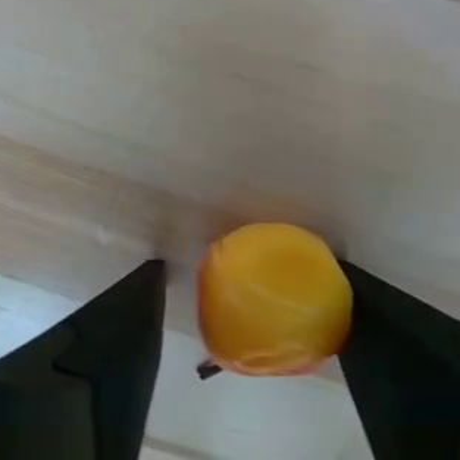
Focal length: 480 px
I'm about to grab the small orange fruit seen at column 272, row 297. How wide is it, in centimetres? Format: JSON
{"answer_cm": 3.0}
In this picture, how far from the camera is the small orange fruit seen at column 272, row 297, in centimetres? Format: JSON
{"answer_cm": 8.7}
